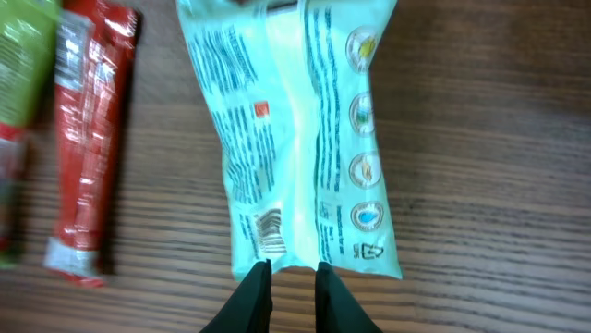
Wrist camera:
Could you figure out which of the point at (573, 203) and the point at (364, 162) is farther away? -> the point at (573, 203)
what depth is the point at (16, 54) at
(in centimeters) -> approximately 14 centimetres
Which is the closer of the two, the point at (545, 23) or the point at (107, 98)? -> the point at (545, 23)
